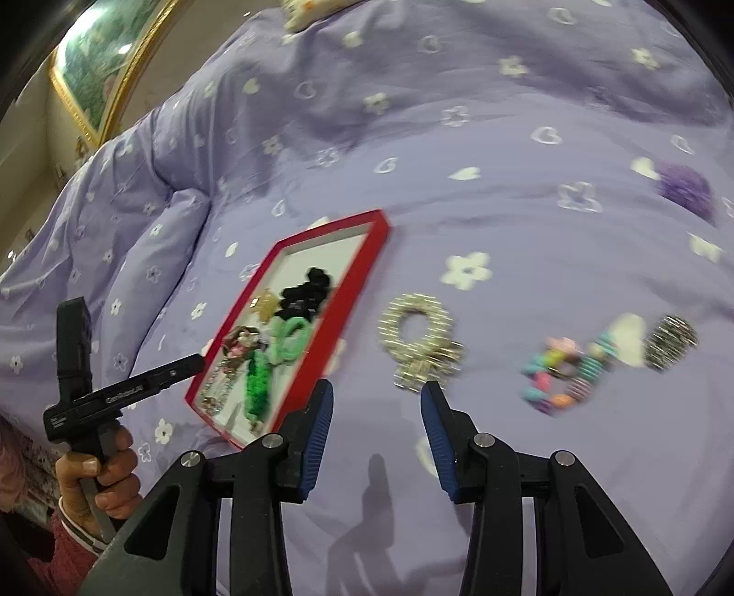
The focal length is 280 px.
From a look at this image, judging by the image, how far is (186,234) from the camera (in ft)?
2.117

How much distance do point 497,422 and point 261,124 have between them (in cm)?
63.8

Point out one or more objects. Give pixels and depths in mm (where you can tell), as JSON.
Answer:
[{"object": "bed", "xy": [458, 137], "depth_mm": 339}, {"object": "pearl ring", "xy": [420, 337]}]

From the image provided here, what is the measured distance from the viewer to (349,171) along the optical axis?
17.03 inches

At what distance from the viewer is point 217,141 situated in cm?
51.9

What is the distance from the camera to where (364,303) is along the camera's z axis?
0.271m

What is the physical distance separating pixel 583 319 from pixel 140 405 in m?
0.663

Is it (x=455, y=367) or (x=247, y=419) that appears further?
(x=247, y=419)

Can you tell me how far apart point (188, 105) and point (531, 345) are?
860 mm

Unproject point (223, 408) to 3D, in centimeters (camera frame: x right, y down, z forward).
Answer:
(-17.4, 10.9, 28.4)

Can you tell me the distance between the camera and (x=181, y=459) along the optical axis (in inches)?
2.46

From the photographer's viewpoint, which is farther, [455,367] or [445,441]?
[455,367]

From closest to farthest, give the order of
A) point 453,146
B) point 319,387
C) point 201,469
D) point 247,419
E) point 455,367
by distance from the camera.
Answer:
point 201,469, point 319,387, point 455,367, point 247,419, point 453,146

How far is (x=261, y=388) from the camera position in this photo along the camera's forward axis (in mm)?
247

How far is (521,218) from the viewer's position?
0.229 m

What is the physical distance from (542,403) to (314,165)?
0.520 metres

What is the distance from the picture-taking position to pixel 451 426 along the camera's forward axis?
0.281ft

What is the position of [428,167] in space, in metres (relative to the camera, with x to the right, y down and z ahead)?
(0.075, -0.201, 0.340)
